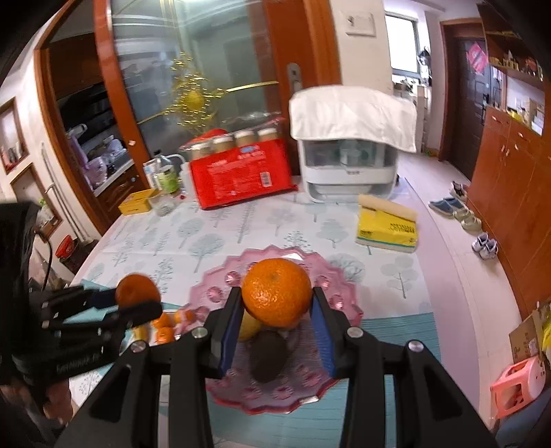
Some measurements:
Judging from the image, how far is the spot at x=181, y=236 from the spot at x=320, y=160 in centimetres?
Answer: 42.5
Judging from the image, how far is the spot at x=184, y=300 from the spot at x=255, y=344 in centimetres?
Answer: 21.0
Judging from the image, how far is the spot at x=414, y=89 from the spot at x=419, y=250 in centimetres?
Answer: 301.1
